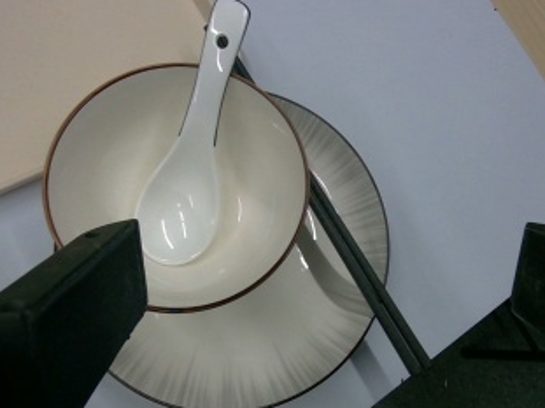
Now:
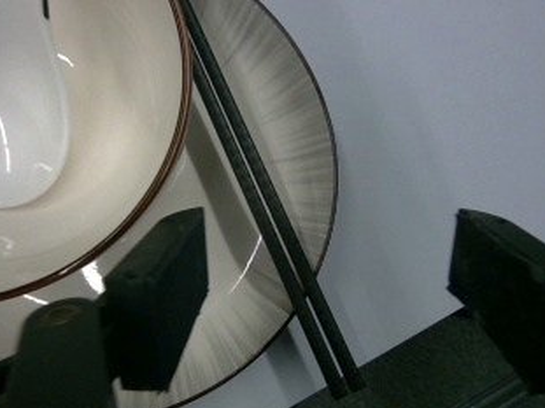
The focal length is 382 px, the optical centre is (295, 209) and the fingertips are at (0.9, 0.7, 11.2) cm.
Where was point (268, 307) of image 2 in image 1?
[354, 317]
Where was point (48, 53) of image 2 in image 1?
[212, 166]
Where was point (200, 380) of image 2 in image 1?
[317, 373]
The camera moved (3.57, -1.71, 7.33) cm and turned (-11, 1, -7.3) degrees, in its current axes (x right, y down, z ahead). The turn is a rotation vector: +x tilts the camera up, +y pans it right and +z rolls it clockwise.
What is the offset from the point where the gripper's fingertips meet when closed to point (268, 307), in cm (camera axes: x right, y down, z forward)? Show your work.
Same point in image 1: (354, 317)
Lens distortion: small
Corrected for the turn = (354, 317) rotated by (11, -1, 7.3) degrees = (336, 247)
Parallax in x = 336 - 268 = 68 px
Pixels from centre = 336 - 295 = 41 px
Depth = (focal length * move right - pixels from centre * move ahead) / parallax = (382 * 3.57 - 41 * 7.33) / 68 = (1363.74 - 300.53) / 68 = 1063.21 / 68 = 15.6 cm
Right of the camera = (x - centre x) * depth / focal length = (268 - 295) * 15.6 / 382 = -1.1 cm
Down from the camera = (y - centre y) * depth / focal length = (307 - 209) * 15.6 / 382 = 4.0 cm
Offset = (right, down, depth) - fingertips = (-1.1, 4.0, 15.6) - (0.9, 0.7, 11.2) = (-2.0, 3.3, 4.4) cm
If I closed now, would that point be between the fingertips? no
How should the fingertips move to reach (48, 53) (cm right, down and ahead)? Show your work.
Same point in image 1: (212, 166)
Lens distortion: small
Corrected for the turn = (212, 166) rotated by (11, -1, 7.3) degrees = (212, 78)
Parallax in x = 212 - 48 = 164 px
Pixels from centre = 212 - 295 = -83 px
Depth = (focal length * move right - pixels from centre * move ahead) / parallax = (382 * 3.57 - (-83) * 7.33) / 164 = (1363.74 - (-608.39)) / 164 = 1972.13 / 164 = 12.0 cm
Right of the camera ≈ -7.9 cm
Down from the camera ≈ -5.0 cm
Offset = (right, down, depth) - fingertips = (-7.9, -5.0, 12.0) - (0.9, 0.7, 11.2) = (-8.8, -5.7, 0.8) cm
If I closed now, would that point be between the fingertips? no
